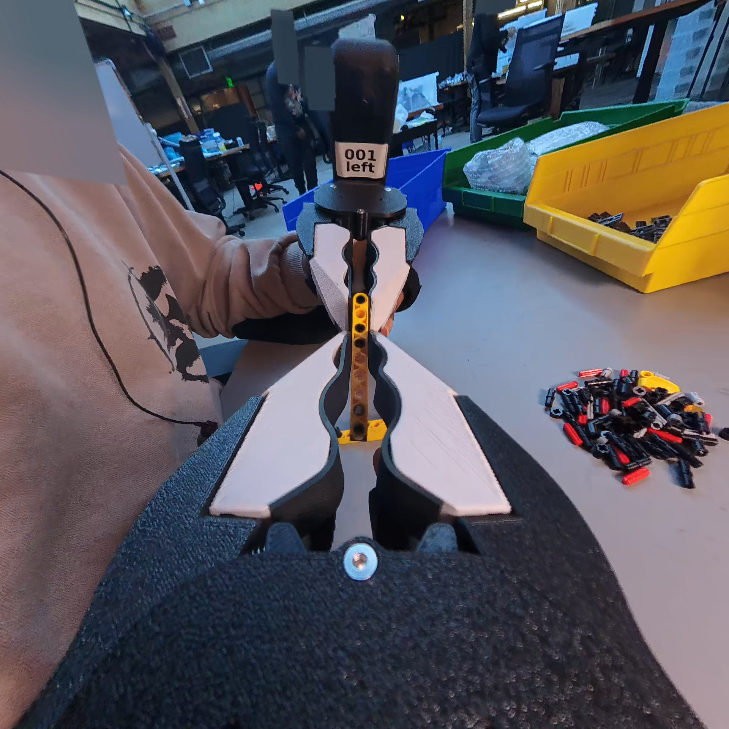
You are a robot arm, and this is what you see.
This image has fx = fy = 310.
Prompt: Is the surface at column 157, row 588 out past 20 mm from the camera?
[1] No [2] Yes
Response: 2

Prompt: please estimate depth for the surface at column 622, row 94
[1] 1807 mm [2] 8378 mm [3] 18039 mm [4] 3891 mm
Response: 4

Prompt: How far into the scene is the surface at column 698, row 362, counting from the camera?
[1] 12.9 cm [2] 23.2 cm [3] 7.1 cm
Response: 2

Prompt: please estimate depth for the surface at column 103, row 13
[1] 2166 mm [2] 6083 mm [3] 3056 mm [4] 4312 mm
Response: 4

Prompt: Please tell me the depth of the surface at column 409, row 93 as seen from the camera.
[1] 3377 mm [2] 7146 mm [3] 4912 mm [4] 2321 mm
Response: 4

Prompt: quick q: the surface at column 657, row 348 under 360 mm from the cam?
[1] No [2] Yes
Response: 2

